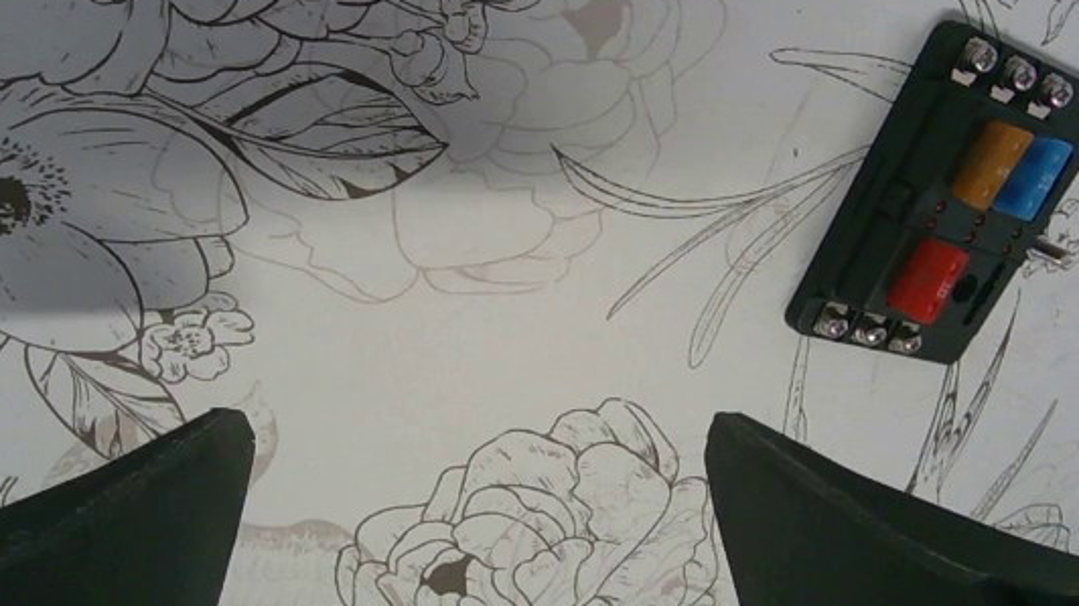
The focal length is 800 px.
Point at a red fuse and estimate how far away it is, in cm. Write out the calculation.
Pixel: (936, 266)
Edges: (907, 315), (946, 244)
Span in the image = √((946 - 907)² + (315 - 244)²) = 81 px
True span ≈ 1.9 cm
Depth = focal length · true span / span in the image = 800 · 1.9 / 81 = 18.8 cm
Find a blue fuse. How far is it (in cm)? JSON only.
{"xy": [1031, 185], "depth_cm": 18.6}
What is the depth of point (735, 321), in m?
0.217
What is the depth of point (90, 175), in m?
0.151
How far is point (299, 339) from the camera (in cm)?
18.1
